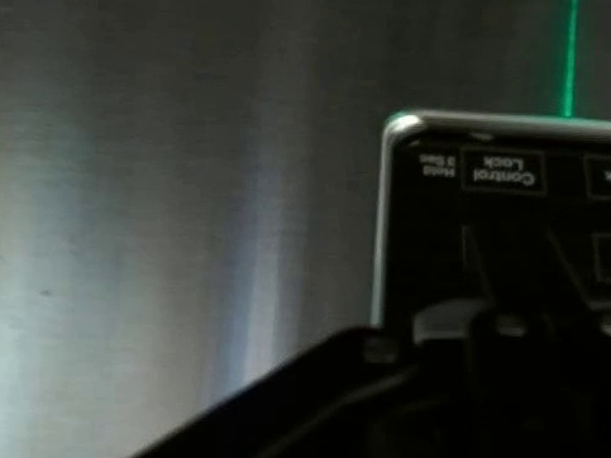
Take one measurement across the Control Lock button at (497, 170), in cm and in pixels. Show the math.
Real size ≈ 1.8 cm
Endpoints: (462, 168), (544, 174)
Size in pixels = √((544 − 462)² + (174 − 168)²) = 82 px
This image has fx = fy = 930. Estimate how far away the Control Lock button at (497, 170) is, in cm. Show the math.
Distance from the camera = focal length × real size ÷ size in pixels = 930 × 1.8 ÷ 82 = 20.4 cm
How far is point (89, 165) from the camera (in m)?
0.202
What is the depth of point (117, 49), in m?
0.223
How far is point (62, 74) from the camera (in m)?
0.217
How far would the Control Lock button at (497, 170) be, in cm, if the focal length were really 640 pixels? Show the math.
Distance from the camera = focal length × real size ÷ size in pixels = 640 × 1.8 ÷ 82 = 14.0 cm
